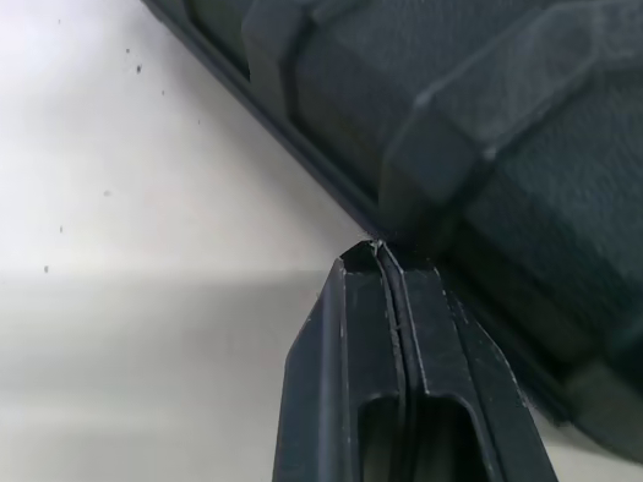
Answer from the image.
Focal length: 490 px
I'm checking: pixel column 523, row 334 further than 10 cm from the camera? No.
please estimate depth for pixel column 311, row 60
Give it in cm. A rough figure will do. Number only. 8
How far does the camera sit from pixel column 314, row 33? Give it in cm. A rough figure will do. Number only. 8
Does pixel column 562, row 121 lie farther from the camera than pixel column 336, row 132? No.
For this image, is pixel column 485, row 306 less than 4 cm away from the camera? No.
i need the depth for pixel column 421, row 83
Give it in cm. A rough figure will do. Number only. 7
